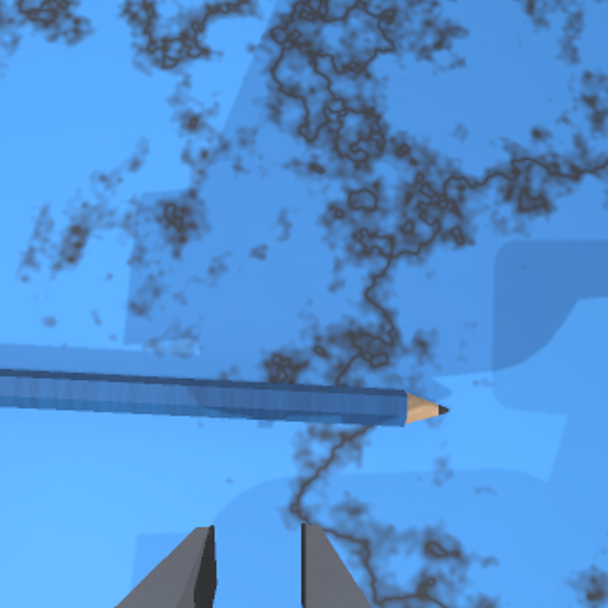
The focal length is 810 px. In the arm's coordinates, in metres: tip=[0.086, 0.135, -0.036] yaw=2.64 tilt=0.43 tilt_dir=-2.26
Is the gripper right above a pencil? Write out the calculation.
Pencil: at (136, 394)
Spot straight below the gripper: (255, 543)
Offset right in the image ≈ -0.027 m
Offset up in the image ≈ 0.032 m
Image right, in the arm's axes = (cos(yaw), sin(yaw)) = (cos(2.64), sin(2.64)) = (-0.877, 0.481)
Image up, in the arm's axes = (-sin(yaw), cos(yaw)) = (-0.481, -0.877)
Move = offset right · image right + offset up · image up = -0.027 · (-0.877, 0.481) + 0.032 · (-0.481, -0.877) = (0.008, -0.041) m
New position = tip + move = (0.086, 0.135) + (0.008, -0.041) = (0.094, 0.094) m
Distance to move = √(0.008² + (-0.041)²) = 0.042 m
Lined up (within 0.02 m)? 0.042 ≥ 0.02, so no
